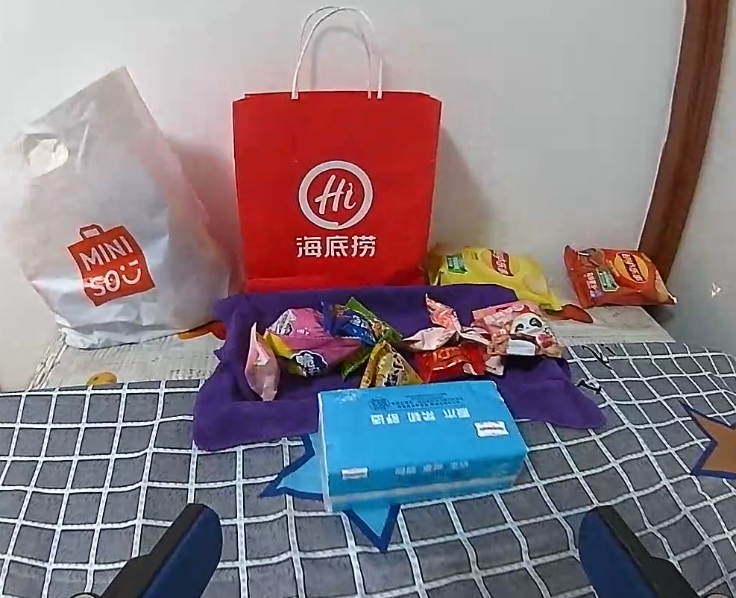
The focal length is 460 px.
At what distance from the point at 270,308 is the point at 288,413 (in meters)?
0.193

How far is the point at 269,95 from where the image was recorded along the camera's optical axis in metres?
0.505

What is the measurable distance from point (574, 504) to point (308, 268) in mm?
400

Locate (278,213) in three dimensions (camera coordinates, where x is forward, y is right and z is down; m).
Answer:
(0.528, -0.105, -0.102)

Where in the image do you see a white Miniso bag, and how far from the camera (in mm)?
(99,222), 434 mm

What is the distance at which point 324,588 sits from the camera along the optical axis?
10.56 inches

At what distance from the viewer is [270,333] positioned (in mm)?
449

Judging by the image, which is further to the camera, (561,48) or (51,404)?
(561,48)

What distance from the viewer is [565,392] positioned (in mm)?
417

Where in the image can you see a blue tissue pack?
[420,446]

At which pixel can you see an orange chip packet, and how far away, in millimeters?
[617,276], 666 millimeters

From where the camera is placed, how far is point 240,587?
10.50 inches

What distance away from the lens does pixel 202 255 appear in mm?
520

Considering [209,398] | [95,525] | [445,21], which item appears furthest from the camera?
[445,21]

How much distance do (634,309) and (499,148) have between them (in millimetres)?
339

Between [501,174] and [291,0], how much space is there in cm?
39.4

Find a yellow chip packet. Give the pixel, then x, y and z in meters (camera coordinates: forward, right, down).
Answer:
[494,271], at (0.632, 0.177, -0.043)

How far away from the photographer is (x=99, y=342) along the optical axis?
510 mm

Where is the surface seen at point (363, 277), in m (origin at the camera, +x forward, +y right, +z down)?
(0.577, -0.006, -0.028)

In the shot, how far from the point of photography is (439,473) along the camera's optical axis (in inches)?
12.61

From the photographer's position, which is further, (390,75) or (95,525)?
(390,75)

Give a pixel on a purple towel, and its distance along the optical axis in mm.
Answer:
(252,401), 386 mm

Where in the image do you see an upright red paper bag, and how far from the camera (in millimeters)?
[335,189], 522 millimeters
